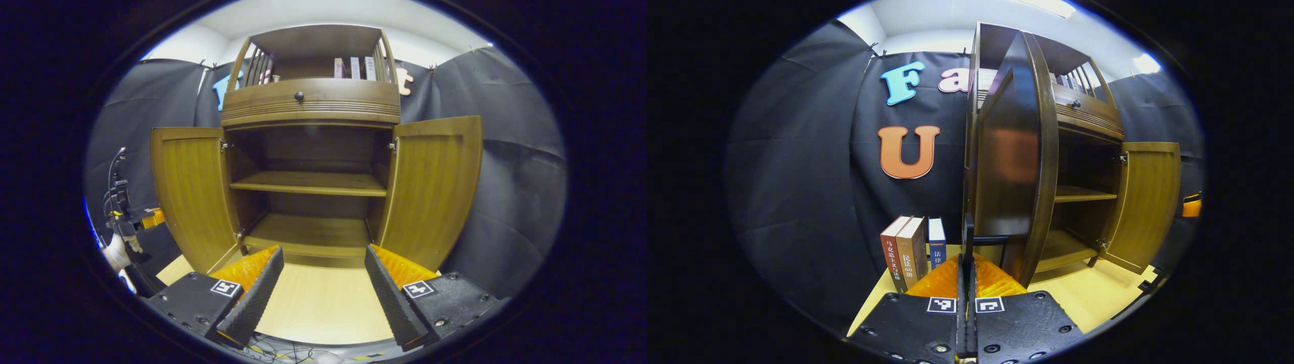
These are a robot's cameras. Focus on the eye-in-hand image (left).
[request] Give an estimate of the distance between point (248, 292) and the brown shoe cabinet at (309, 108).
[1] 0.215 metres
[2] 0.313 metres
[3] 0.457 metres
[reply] 3
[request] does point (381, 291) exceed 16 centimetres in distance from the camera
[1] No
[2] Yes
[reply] 1
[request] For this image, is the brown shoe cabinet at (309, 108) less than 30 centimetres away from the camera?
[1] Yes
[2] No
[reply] 2
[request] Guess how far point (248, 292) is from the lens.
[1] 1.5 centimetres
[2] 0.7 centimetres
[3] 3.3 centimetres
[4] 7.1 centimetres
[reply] 4
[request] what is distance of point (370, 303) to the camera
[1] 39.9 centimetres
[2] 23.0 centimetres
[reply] 1
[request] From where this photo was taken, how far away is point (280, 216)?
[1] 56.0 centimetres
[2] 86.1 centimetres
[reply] 2
